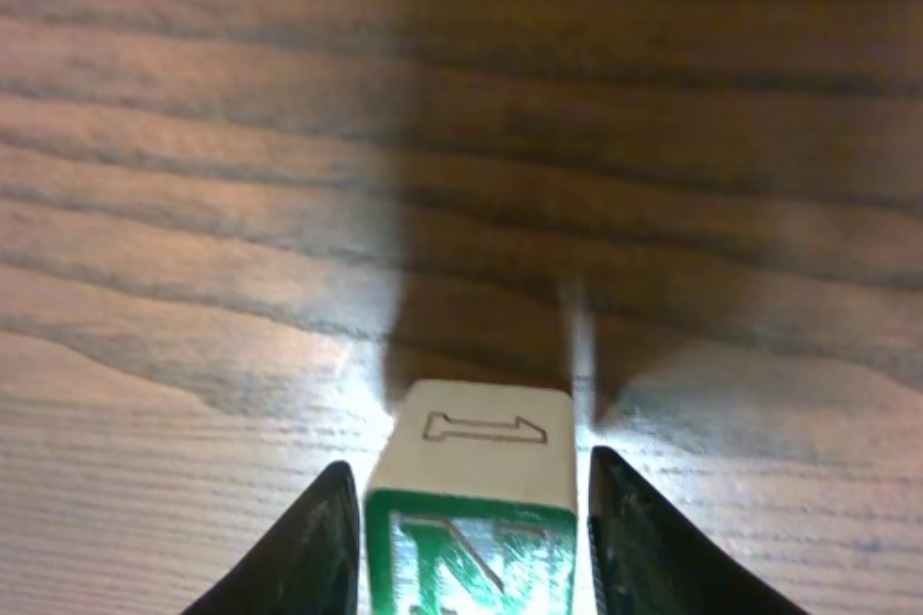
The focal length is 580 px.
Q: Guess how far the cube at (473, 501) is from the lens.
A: About 7.8 cm
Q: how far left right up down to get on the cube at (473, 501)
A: Right by 0.2 cm; up by 1.3 cm
